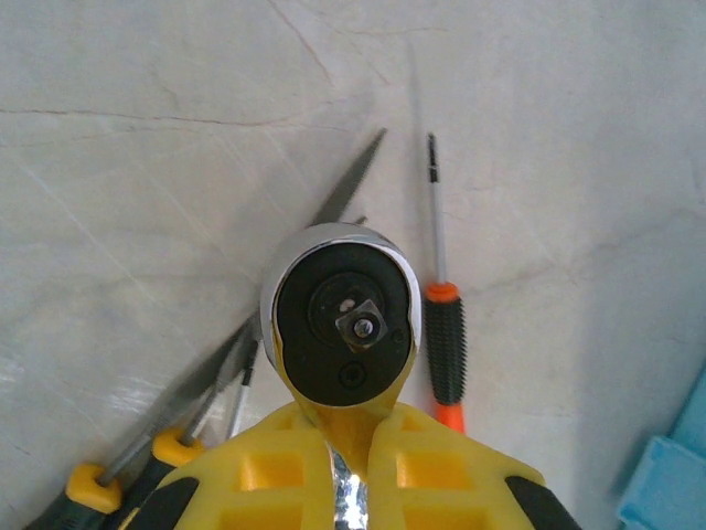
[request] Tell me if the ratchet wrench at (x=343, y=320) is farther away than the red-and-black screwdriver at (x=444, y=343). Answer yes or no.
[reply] No
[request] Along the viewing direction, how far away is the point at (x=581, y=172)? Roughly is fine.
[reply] 16cm
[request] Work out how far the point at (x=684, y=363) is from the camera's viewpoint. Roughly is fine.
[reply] 21cm
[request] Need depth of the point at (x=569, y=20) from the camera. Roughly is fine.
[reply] 14cm
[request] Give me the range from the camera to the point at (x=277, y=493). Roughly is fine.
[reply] 6cm
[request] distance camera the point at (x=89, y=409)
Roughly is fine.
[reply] 13cm
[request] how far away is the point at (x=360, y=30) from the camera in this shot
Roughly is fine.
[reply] 12cm
